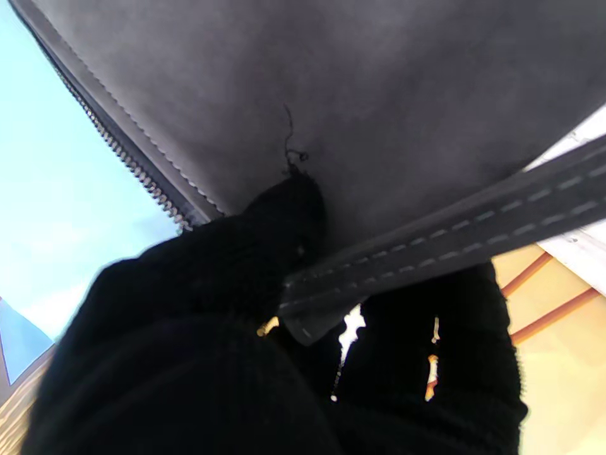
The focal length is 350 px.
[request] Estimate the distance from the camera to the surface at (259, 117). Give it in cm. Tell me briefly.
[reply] Looks like 13.3 centimetres.
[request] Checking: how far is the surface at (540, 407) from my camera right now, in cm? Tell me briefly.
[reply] 41.4 centimetres, roughly.
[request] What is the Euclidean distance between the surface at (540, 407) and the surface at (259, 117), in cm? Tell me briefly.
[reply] That's roughly 47.3 centimetres.
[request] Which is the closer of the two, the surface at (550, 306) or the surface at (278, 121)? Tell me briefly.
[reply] I'd say the surface at (278, 121).
